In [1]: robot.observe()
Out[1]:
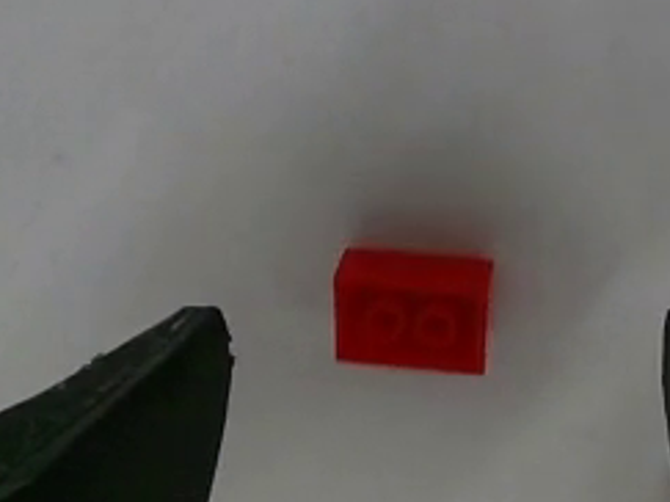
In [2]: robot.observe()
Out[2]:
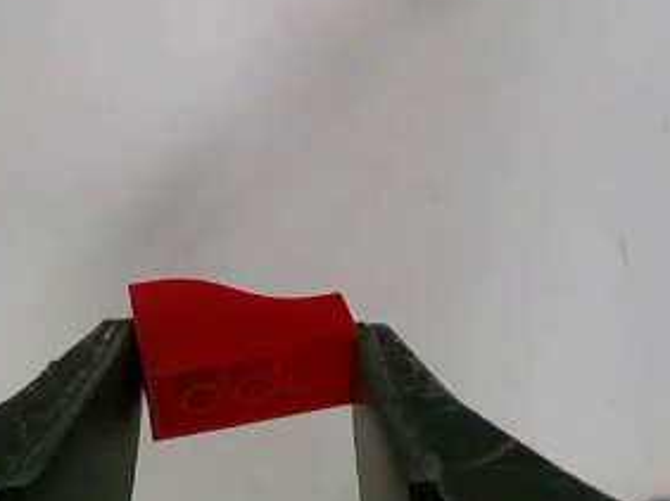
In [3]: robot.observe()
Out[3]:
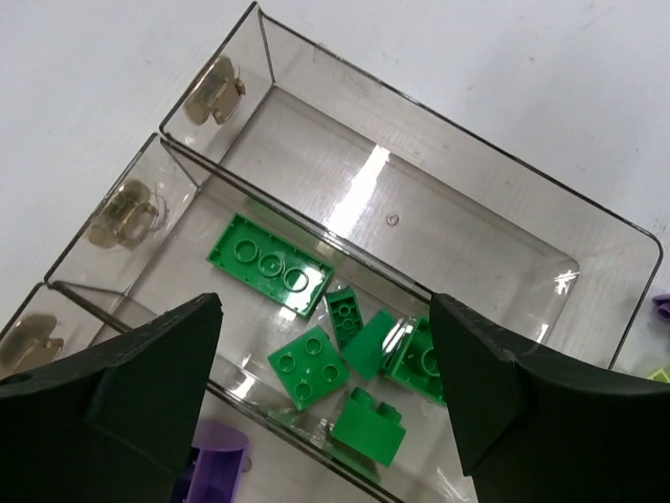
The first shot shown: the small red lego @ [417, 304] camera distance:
16.5 cm
